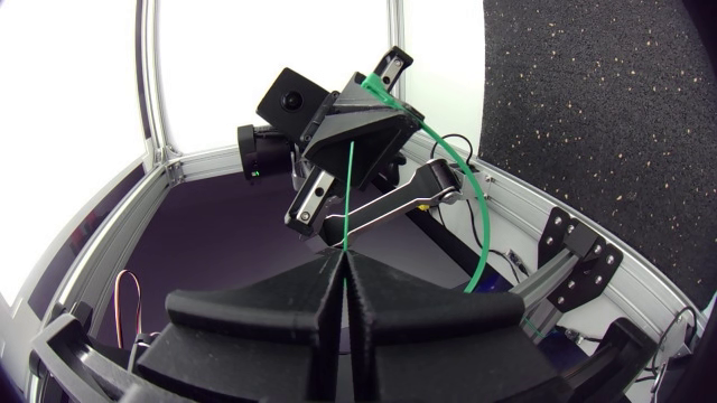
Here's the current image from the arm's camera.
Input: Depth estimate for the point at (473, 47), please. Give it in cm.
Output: The depth is 44.8 centimeters.
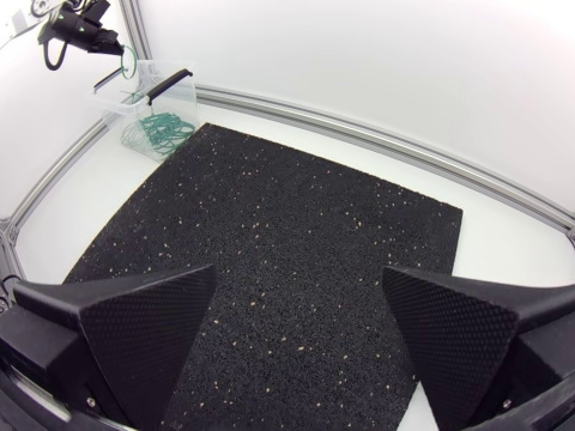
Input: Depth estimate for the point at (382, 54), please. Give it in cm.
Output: The depth is 41.3 centimeters.
